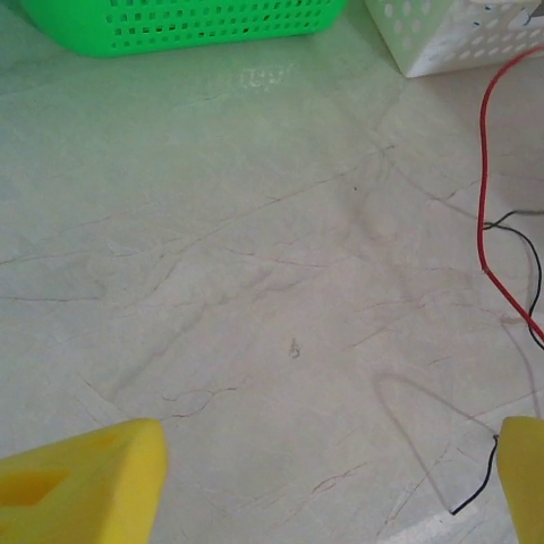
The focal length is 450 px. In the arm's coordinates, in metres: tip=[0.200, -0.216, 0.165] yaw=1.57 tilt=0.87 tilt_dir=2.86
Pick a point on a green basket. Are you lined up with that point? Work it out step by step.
Green basket: at (93, 27)
Spot straight below the gripper: (237, 444)
Gap right in the picture ≈ -0.096 m
Gap up in the picture ≈ 0.206 m
Picture right, in the arm's axes = (cos(yaw), sin(yaw)) = (cos(1.57), sin(1.57)) = (0.001, 1.000)
Picture up, in the arm's axes = (-sin(yaw), cos(yaw)) = (-1.000, 0.001)
Move = gap right · picture right + gap up · picture up = -0.096 · (0.001, 1.000) + 0.206 · (-1.000, 0.001) = (-0.206, -0.096) m
New position = tip + move = (0.200, -0.216) + (-0.206, -0.096) = (-0.006, -0.312) m
Length of the move = √((-0.206)² + (-0.096)²) = 0.227 m
Lined up (within 0.02 m)? 0.227 ≥ 0.02, so no
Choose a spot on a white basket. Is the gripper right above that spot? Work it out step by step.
White basket: at (433, 36)
Spot straight below the gripper: (237, 444)
Gap right in the picture ≈ 0.102 m
Gap up in the picture ≈ 0.250 m
Picture right, in the arm's axes = (cos(yaw), sin(yaw)) = (cos(1.57), sin(1.57)) = (0.001, 1.000)
Picture up, in the arm's axes = (-sin(yaw), cos(yaw)) = (-1.000, 0.001)
Move = gap right · picture right + gap up · picture up = 0.102 · (0.001, 1.000) + 0.250 · (-1.000, 0.001) = (-0.250, 0.102) m
New position = tip + move = (0.200, -0.216) + (-0.250, 0.102) = (-0.050, -0.114) m
Length of the move = √((-0.250)² + 0.102²) = 0.270 m
Lined up (within 0.02 m)? 0.270 ≥ 0.02, so no
